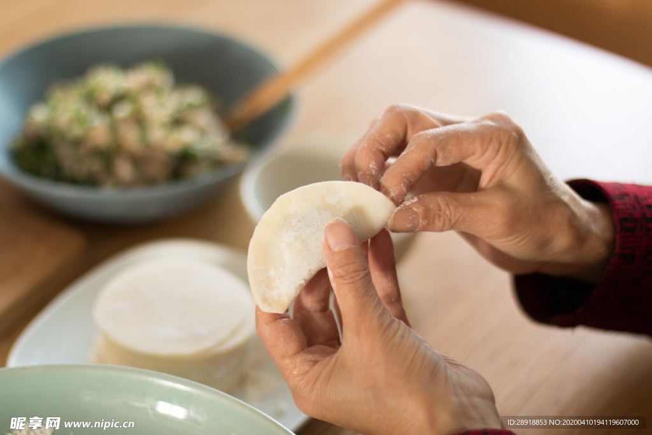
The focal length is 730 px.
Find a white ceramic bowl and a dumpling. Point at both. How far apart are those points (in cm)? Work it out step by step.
White ceramic bowl: at (298, 175), depth ≈ 45.8 cm
Dumpling: at (304, 236), depth ≈ 35.1 cm
Difference across the image ≈ 3.6 cm
Depth difference = 45.8 − 35.1 = 10.7 cm
Distance = √(difference across the image² + depth difference²) = √(3.6² + 10.7²) = 11.3 cm
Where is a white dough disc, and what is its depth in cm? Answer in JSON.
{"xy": [173, 307], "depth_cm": 43.5}
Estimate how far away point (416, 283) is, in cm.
48.6
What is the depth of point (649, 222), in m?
0.400
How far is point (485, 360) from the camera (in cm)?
42.0
